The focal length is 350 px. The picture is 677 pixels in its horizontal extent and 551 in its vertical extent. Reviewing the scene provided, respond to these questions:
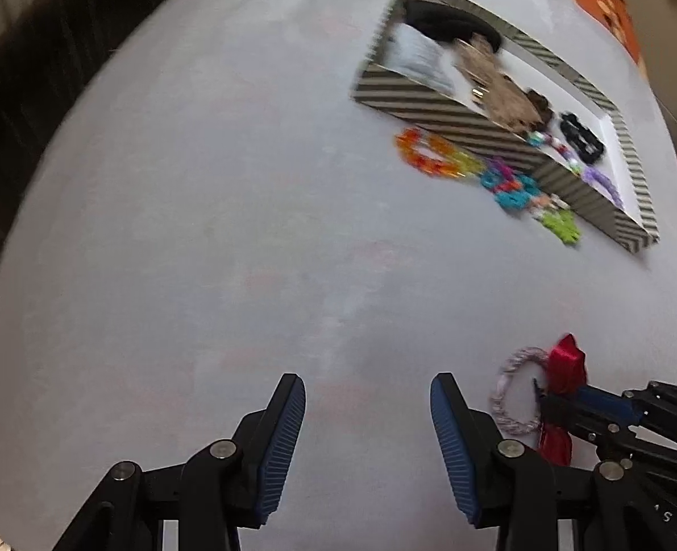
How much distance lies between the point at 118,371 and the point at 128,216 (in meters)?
0.080

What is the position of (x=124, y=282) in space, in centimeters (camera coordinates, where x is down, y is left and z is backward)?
(0.2, 10.7, -15.2)

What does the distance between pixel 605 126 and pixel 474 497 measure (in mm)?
499

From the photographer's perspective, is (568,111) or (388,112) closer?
(388,112)

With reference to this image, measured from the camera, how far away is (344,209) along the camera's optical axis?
19.5 centimetres

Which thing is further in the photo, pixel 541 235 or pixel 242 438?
pixel 541 235

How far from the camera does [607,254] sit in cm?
25.8

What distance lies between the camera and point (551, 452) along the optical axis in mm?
154

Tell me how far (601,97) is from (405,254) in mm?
401

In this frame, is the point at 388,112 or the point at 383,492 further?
the point at 388,112

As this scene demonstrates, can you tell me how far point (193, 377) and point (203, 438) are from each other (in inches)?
1.13

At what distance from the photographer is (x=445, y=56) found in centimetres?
27.7

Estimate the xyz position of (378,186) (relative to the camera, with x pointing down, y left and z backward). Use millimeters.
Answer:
(-54, -24, -206)

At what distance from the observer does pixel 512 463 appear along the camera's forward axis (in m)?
0.064

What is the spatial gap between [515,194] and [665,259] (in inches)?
12.13

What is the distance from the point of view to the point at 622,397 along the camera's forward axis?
14.6 centimetres

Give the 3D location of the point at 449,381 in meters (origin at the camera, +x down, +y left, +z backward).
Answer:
(0.034, -0.035, -0.104)

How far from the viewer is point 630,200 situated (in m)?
0.288

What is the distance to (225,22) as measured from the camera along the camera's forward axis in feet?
0.738

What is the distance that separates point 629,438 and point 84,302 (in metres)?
0.278

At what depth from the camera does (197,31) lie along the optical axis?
215mm

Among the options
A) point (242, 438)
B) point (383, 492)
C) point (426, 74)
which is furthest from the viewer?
point (426, 74)

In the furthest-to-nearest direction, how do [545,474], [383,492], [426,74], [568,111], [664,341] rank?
[568,111]
[664,341]
[426,74]
[383,492]
[545,474]
